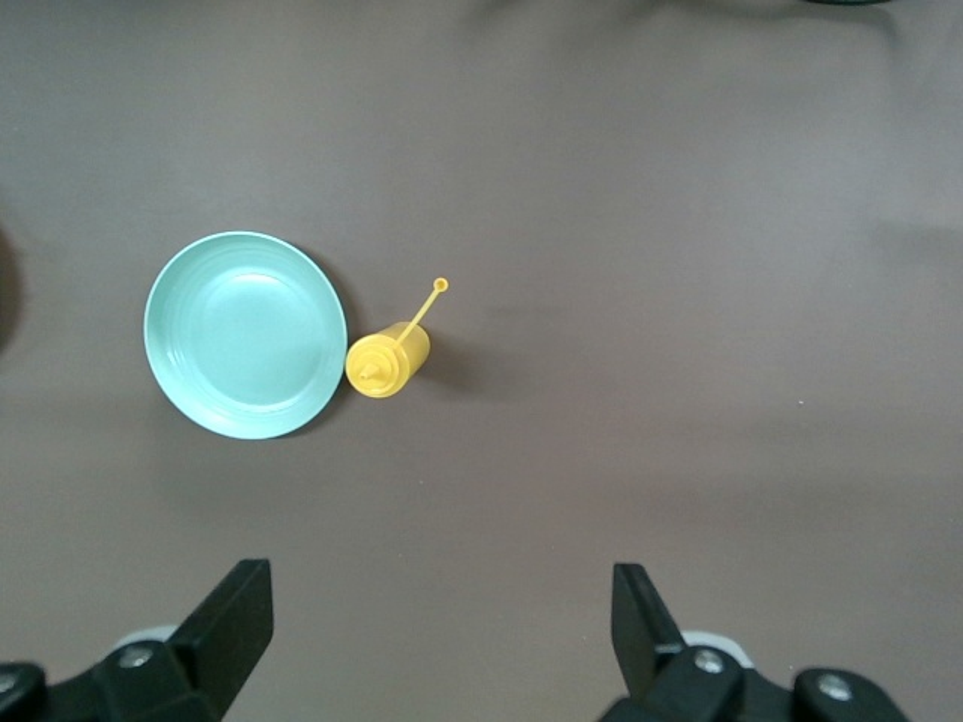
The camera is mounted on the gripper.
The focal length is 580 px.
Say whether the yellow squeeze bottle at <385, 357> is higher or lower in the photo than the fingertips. higher
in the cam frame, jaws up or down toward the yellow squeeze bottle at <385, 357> up
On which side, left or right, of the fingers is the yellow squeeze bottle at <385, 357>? left
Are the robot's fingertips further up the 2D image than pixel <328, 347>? no
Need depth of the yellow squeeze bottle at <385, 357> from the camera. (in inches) 16.6
